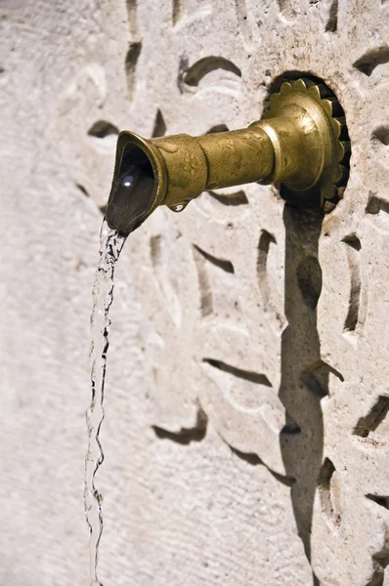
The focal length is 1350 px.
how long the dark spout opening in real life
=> Approximately 4 cm.
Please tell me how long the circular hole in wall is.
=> Approximately 7 cm.
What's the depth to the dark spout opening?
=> Approximately 67 cm.
